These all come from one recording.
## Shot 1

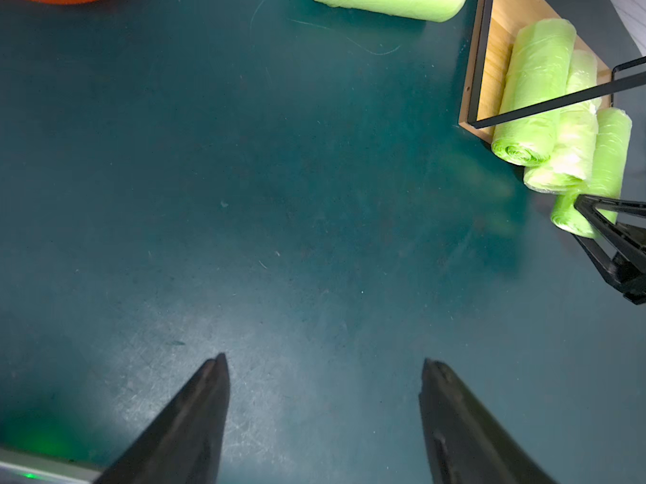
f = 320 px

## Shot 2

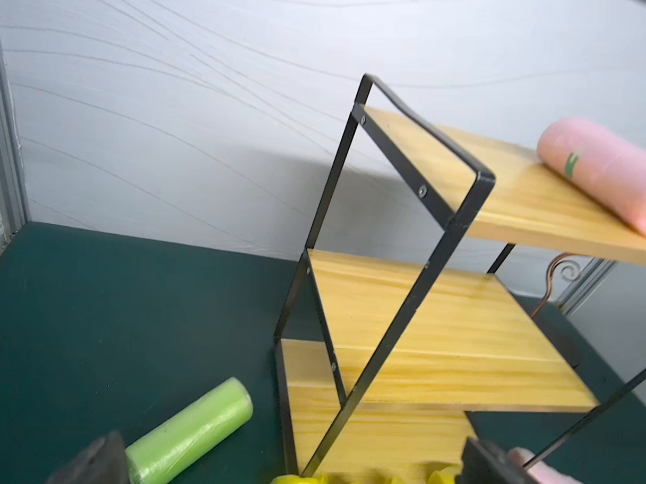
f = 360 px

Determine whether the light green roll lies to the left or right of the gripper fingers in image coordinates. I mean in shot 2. Left.
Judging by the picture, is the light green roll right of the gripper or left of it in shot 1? Right.
